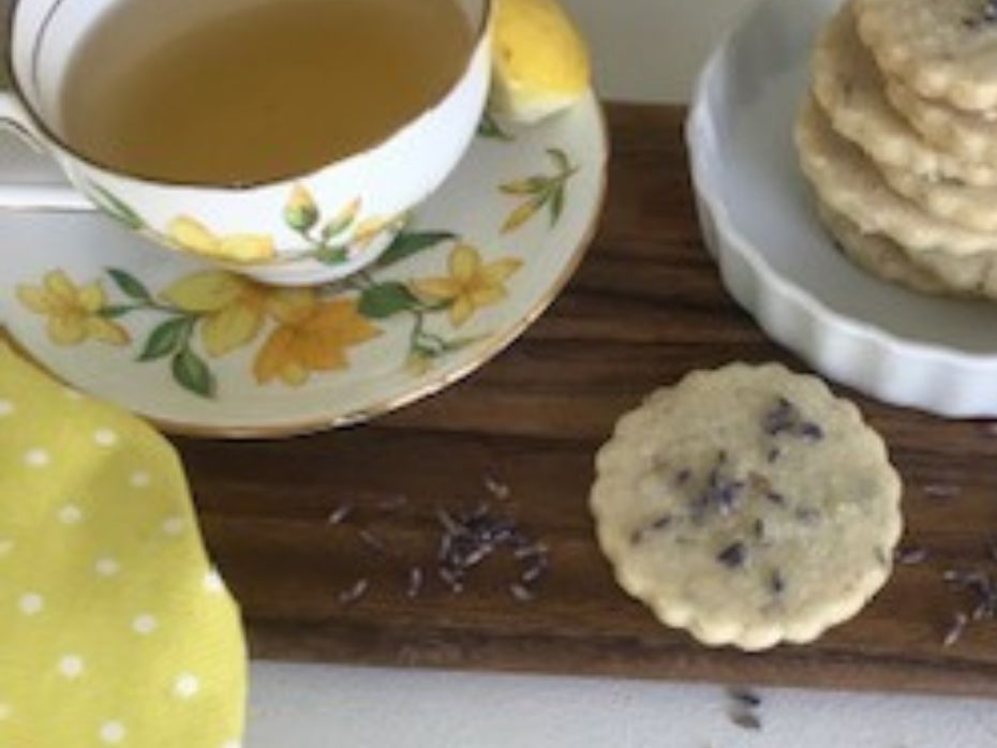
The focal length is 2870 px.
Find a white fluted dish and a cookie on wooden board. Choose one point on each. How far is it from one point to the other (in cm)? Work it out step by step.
White fluted dish: at (934, 326), depth ≈ 58.8 cm
Cookie on wooden board: at (746, 505), depth ≈ 54.8 cm
Gap in the image plane ≈ 5.2 cm
Depth gap = 58.8 - 54.8 = 4.0 cm
Distance = √(gap in the image plane² + depth gap²) = √(5.2² + 4.0²) = 6.6 cm
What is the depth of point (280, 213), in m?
0.551
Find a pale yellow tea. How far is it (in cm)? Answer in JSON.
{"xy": [263, 61], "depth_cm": 58.0}
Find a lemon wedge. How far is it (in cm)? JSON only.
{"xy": [533, 49], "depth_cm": 59.1}
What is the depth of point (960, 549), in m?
0.560
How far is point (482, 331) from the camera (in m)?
0.576
